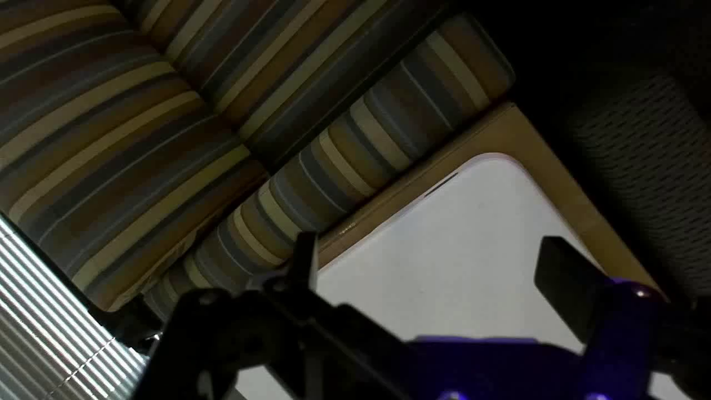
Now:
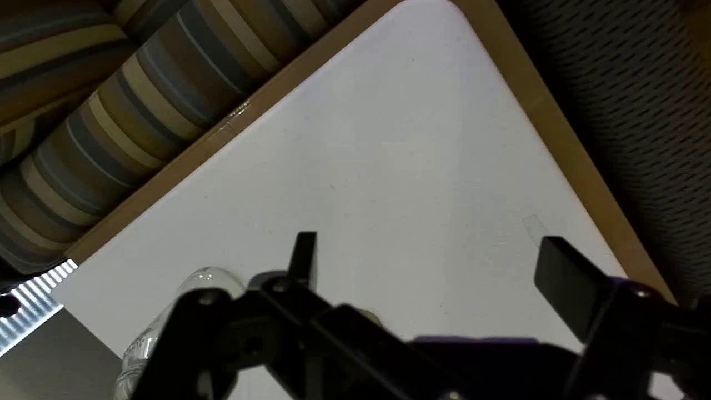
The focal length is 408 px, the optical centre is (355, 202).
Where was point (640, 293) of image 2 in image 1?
on the gripper
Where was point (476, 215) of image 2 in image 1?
[538, 315]
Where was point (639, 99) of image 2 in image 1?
[680, 220]
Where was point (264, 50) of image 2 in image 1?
[364, 183]
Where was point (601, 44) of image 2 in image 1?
[644, 178]
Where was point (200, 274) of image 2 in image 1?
hidden
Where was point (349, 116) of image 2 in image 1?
[432, 241]
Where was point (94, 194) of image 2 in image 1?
[234, 282]
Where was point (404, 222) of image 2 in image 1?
[477, 318]
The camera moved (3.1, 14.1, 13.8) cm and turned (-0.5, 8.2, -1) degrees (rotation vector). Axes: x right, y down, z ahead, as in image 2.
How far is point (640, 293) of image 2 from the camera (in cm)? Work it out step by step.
In image 1: it moves with the camera, so can't triangulate
Estimated depth: about 11.4 cm
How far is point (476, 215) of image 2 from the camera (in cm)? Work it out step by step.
In image 1: (538, 315)
Lens distortion: small
Without the rotation = (538, 315) rotated by (0.5, -8.2, 1) degrees = (470, 308)
Shift in y = 308 - 215 = 93 px
Pixels from centre = 308 - 202 = 106 px
Depth = (focal length * move down - pixels from centre * move ahead) / shift = (408 * 14.1 - 106 * 13.8) / 93 = (5752.8 - 1462.8) / 93 = 4290 / 93 = 46.1 cm
